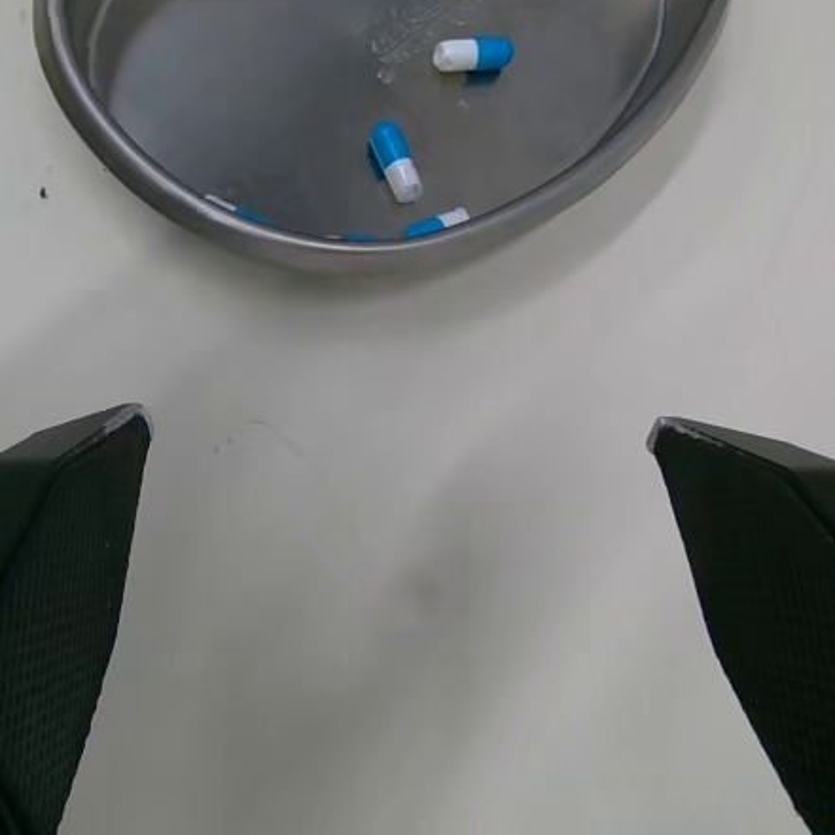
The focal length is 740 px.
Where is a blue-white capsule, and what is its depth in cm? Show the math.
Position in the image: (481, 53)
Endpoints: (434, 53), (514, 53)
Apparent size = 514 - 434 = 80 px
True size ≈ 2.0 cm
Distance from the camera = focal length * true size / apparent size = 740 * 2.0 / 80 = 18.5 cm
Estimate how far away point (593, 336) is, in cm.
16.8
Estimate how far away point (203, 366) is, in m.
0.153
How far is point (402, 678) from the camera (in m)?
0.144
